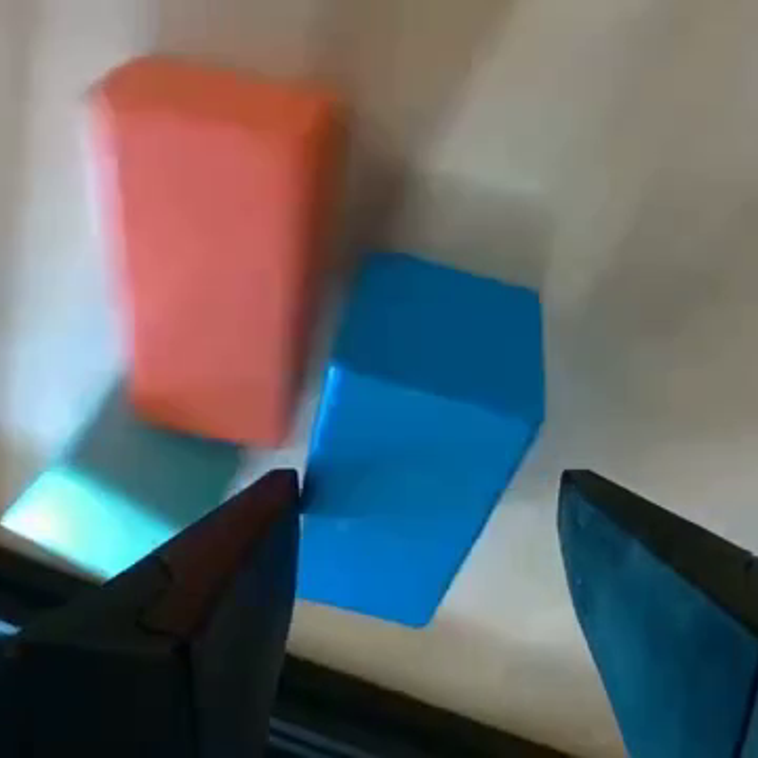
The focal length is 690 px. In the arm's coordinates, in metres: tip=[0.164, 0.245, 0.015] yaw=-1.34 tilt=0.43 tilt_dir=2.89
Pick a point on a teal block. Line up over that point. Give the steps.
Teal block: at (108, 506)
Going straight down, the gripper lands at: (438, 503)
Gap right in the image ≈ -0.059 m
Gap up in the image ≈ -0.010 m
Image right, in the arm's axes = (cos(yaw), sin(yaw)) = (cos(-1.34), sin(-1.34)) = (0.229, -0.973)
Image up, in the arm's axes = (-sin(yaw), cos(yaw)) = (0.973, 0.229)
Move = gap right × image right + gap up × image up = -0.059 × (0.229, -0.973) + (-0.010) × (0.973, 0.229) = (-0.023, 0.055) m
Target = tip + move = (0.164, 0.245) + (-0.023, 0.055) = (0.141, 0.300) m
Distance to move = √((-0.023)² + 0.055²) = 0.060 m
Lined up already (within 0.02 m)? 0.060 ≥ 0.02, so no
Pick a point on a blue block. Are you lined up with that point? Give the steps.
Blue block: at (422, 430)
Going straight down, the gripper lands at: (438, 503)
Gap right in the image ≈ -0.003 m
Gap up in the image ≈ 0.016 m
Image right, in the arm's axes = (cos(yaw), sin(yaw)) = (cos(-1.34), sin(-1.34)) = (0.229, -0.973)
Image up, in the arm's axes = (-sin(yaw), cos(yaw)) = (0.973, 0.229)
Move = gap right × image right + gap up × image up = -0.003 × (0.229, -0.973) + 0.016 × (0.973, 0.229) = (0.015, 0.007) m
Target = tip + move = (0.164, 0.245) + (0.015, 0.007) = (0.179, 0.252) m
Distance to move = √(0.015² + 0.007²) = 0.017 m
Lined up (within 0.02 m)? 0.017 < 0.02, so yes
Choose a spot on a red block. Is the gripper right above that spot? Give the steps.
Red block: at (213, 241)
Going straight down, the gripper lands at: (438, 503)
Gap right in the image ≈ -0.038 m
Gap up in the image ≈ 0.037 m
Image right, in the arm's axes = (cos(yaw), sin(yaw)) = (cos(-1.34), sin(-1.34)) = (0.229, -0.973)
Image up, in the arm's axes = (-sin(yaw), cos(yaw)) = (0.973, 0.229)
Move = gap right × image right + gap up × image up = -0.038 × (0.229, -0.973) + 0.037 × (0.973, 0.229) = (0.027, 0.045) m
Target = tip + move = (0.164, 0.245) + (0.027, 0.045) = (0.191, 0.290) m
Distance to move = √(0.027² + 0.045²) = 0.052 m
Lined up (within 0.02 m)? 0.052 ≥ 0.02, so no
